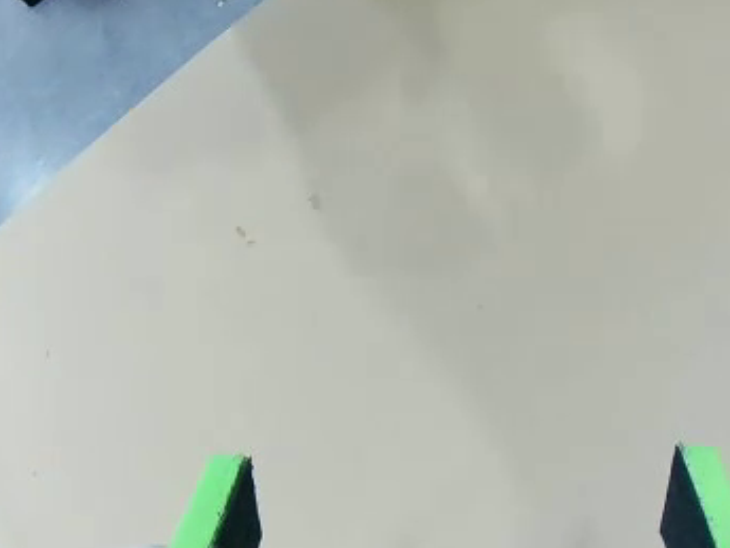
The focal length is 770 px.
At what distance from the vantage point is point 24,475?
1.762 feet

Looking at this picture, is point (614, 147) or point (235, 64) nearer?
point (614, 147)

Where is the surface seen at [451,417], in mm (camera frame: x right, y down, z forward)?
(51, 84, 441)

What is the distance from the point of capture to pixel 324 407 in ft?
1.544

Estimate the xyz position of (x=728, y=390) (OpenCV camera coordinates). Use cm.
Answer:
(20.0, 6.6, 38.8)

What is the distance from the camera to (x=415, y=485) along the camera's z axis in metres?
0.436

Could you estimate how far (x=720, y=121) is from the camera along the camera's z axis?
43.2 cm

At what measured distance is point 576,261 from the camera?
441mm

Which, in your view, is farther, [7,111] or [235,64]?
[7,111]

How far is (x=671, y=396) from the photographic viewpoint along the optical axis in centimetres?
39.9

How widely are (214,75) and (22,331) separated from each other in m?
0.259

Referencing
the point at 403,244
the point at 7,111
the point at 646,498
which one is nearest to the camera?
the point at 646,498

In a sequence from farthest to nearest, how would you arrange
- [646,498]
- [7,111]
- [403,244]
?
[7,111], [403,244], [646,498]

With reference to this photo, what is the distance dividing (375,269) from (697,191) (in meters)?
0.205

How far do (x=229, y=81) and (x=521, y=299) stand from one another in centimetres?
28.7

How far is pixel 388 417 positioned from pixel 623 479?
0.143 m

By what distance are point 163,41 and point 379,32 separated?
1505mm

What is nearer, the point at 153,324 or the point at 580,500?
the point at 580,500

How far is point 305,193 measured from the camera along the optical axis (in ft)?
1.710

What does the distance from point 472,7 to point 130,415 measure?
377 millimetres

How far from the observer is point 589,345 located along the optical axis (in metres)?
0.425

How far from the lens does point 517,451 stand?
1.384ft

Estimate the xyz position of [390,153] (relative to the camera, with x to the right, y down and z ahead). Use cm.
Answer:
(1.7, -8.0, 50.7)
